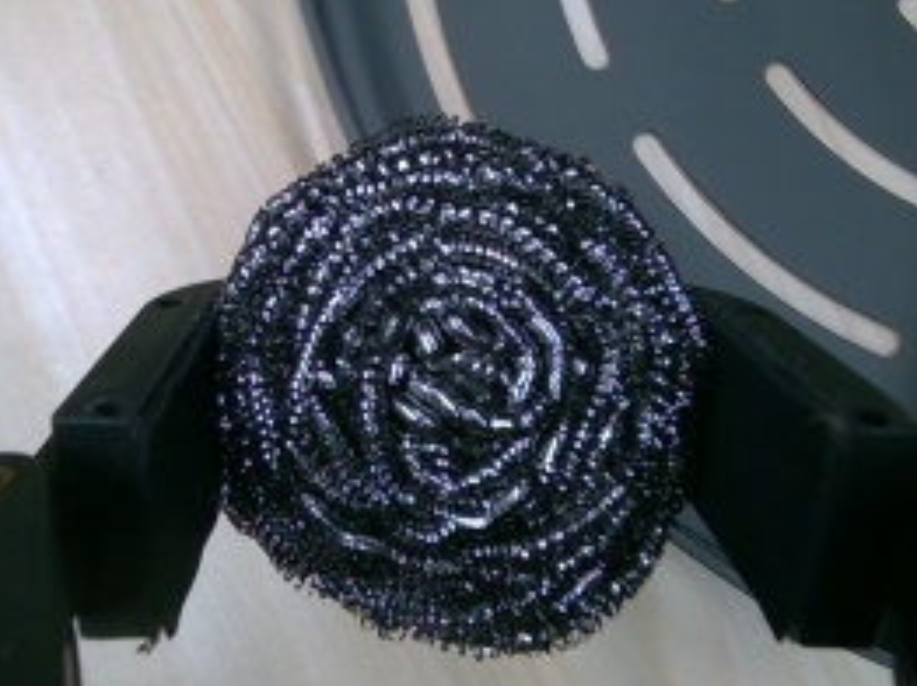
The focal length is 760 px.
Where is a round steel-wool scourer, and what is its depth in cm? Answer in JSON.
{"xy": [463, 334], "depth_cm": 7.9}
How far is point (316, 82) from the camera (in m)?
0.206
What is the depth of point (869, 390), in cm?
7.1
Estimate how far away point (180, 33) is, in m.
0.208
